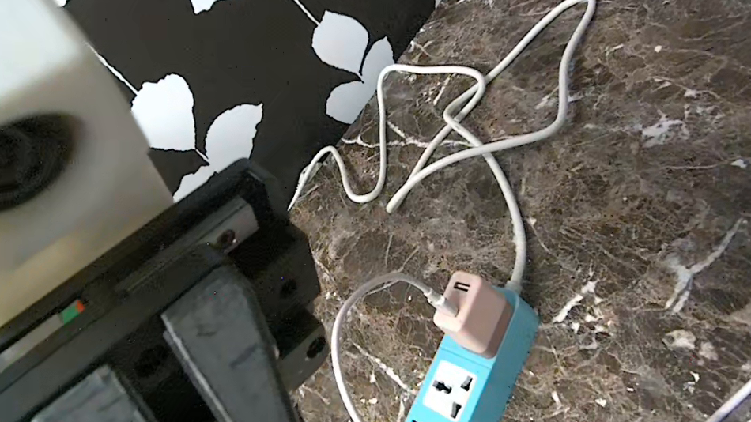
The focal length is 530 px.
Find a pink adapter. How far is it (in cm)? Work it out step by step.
Location: (469, 315)
Opposite edges: (458, 343), (490, 283)
Apparent size = √((490 - 458)² + (343 - 283)²) = 68 px
Real size ≈ 4.3 cm
Depth = focal length × real size / apparent size = 530 × 4.3 / 68 = 33.5 cm
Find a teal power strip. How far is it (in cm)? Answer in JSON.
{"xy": [461, 409], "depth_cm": 36.7}
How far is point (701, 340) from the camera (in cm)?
31.7
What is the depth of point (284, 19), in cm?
72.7
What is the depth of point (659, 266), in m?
0.357
